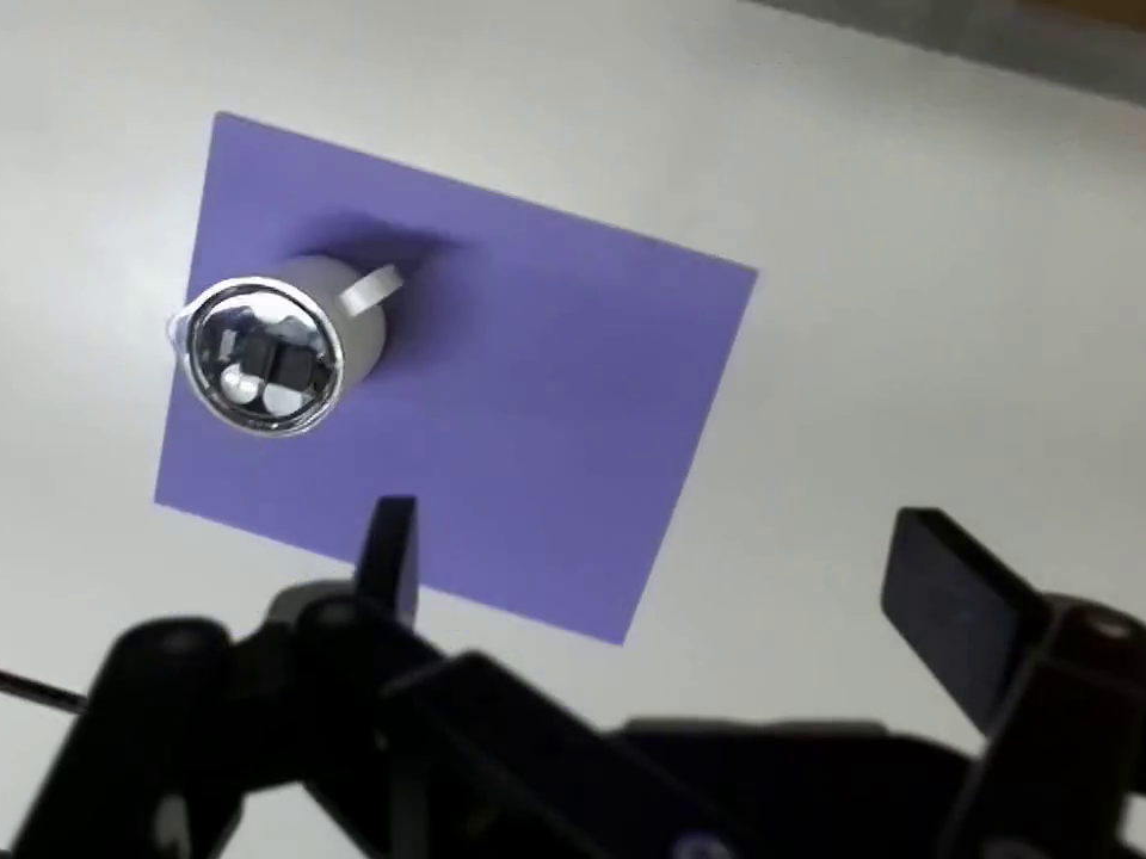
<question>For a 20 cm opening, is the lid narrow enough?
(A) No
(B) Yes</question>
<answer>B</answer>
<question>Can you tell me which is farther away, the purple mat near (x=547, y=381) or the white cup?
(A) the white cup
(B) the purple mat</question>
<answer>B</answer>
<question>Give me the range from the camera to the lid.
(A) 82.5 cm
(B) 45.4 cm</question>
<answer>B</answer>
